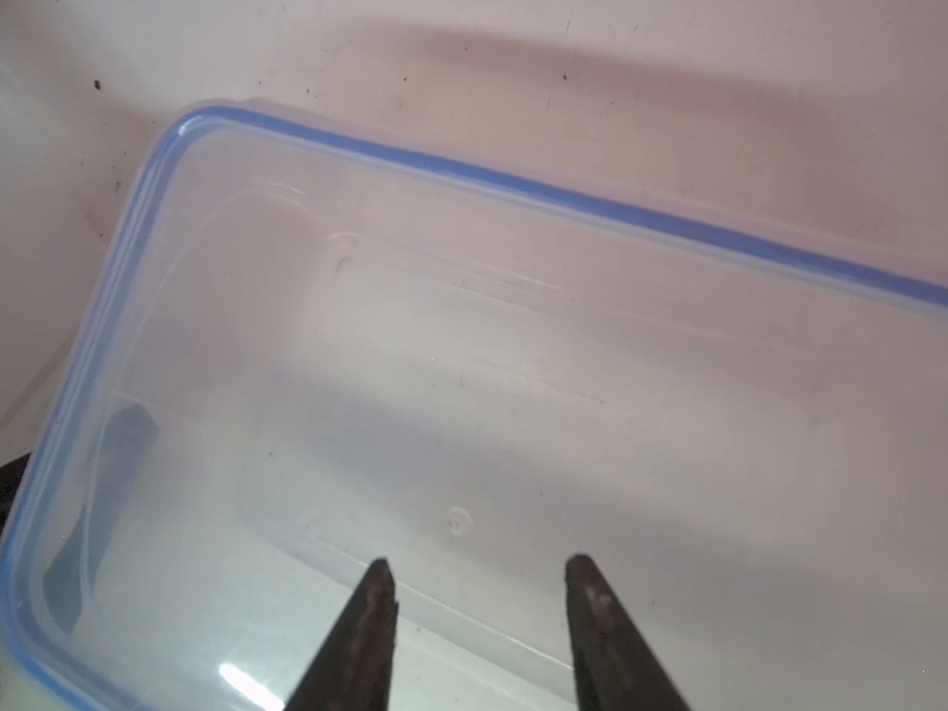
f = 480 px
<question>Is the separation between the lid at pixel (463, 371) and the tool tip below 5 centimeters?</question>
<answer>no</answer>
